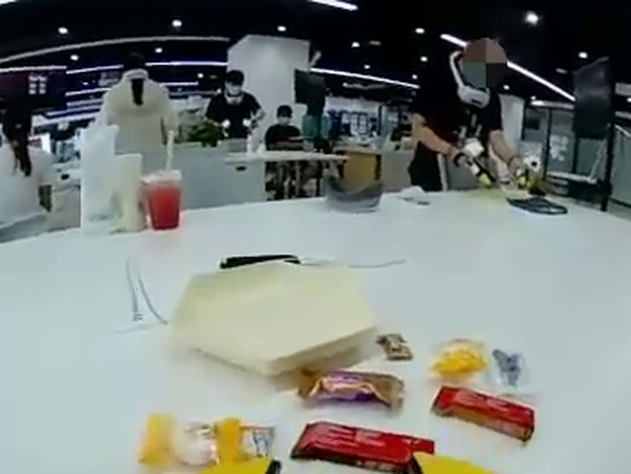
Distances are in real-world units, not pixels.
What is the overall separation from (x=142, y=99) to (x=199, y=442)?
2.39 m

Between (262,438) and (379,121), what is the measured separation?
6.04 m

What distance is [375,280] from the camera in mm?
531

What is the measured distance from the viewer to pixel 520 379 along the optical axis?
11.24 inches

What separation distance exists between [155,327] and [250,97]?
4.09 meters

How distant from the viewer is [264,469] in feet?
0.29

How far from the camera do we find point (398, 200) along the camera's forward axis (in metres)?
1.17

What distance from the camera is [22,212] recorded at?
1415mm

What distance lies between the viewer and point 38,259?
2.007 ft

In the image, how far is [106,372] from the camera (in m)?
0.30

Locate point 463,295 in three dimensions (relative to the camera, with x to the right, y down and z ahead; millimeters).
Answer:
(203, 77, 488)

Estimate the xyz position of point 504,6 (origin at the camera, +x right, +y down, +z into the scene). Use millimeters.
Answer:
(2185, -2867, 3527)

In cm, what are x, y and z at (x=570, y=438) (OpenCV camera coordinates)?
(20.2, 15.4, 21.7)

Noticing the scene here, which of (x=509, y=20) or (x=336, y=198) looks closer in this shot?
(x=336, y=198)

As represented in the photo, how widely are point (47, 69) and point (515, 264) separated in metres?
3.05

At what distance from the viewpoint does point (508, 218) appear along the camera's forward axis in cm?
101.2

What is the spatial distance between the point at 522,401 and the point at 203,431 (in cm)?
26.1

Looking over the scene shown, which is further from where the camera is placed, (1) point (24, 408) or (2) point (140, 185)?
(2) point (140, 185)

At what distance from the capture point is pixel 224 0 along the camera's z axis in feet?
14.14

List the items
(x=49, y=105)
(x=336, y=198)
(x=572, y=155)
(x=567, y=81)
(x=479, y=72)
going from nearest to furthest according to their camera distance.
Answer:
(x=336, y=198) < (x=479, y=72) < (x=49, y=105) < (x=567, y=81) < (x=572, y=155)

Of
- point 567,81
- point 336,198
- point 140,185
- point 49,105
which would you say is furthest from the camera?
point 567,81

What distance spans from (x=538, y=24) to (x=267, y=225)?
4.87m
